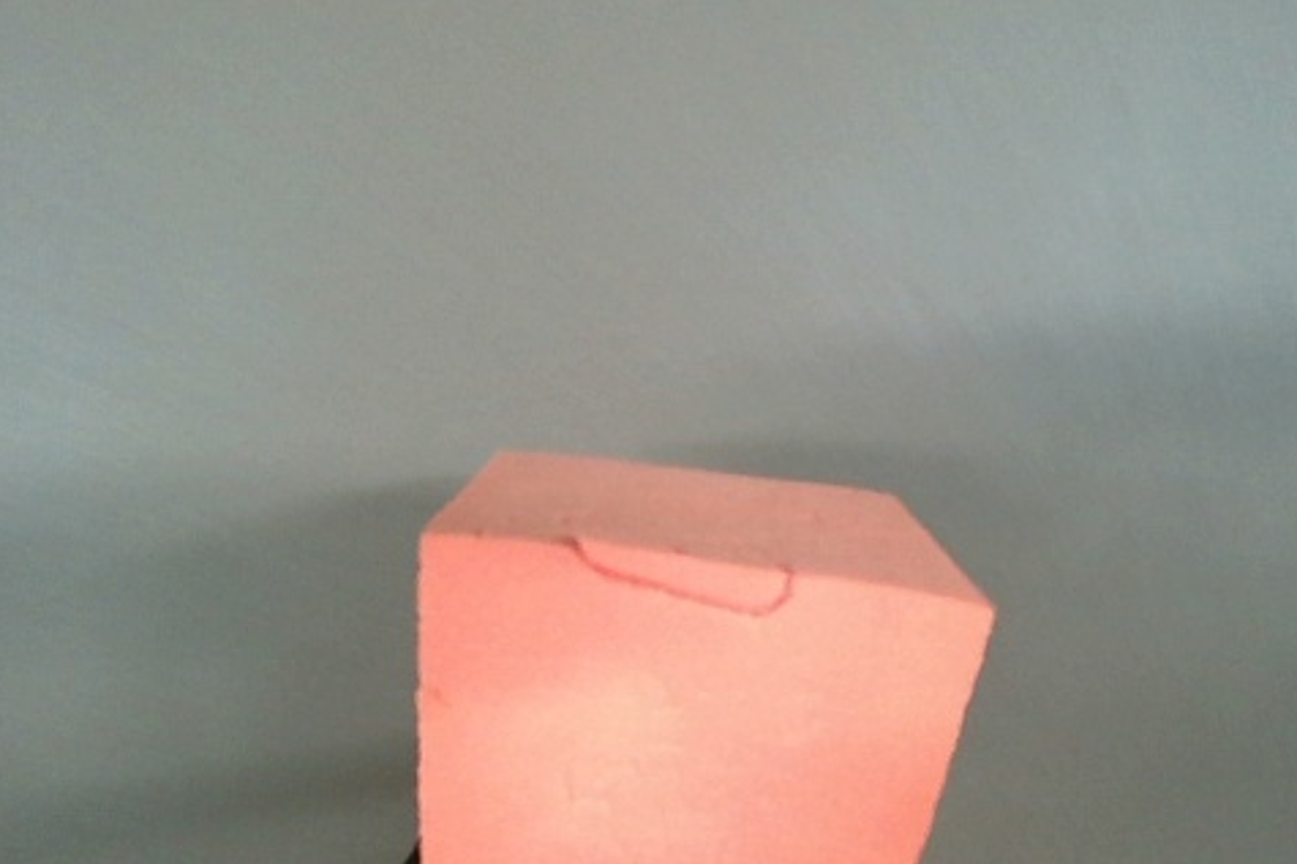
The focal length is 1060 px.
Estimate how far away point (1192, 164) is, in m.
0.23
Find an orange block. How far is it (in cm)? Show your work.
Location: (693, 680)
Opposite edges: (420, 741), (944, 780)
Apparent span = √((944 − 420)² + (780 − 741)²) = 525 px
Physical span ≈ 5.9 cm
Depth = focal length × physical span / apparent span = 1060 × 5.9 / 525 = 11.9 cm
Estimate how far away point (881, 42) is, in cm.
22.2
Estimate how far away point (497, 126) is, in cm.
21.3
